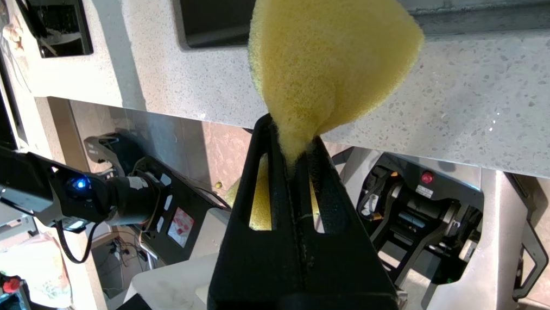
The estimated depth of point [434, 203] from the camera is 39.8 inches.
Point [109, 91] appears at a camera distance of 26.3 inches.
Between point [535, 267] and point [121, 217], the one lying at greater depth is point [535, 267].
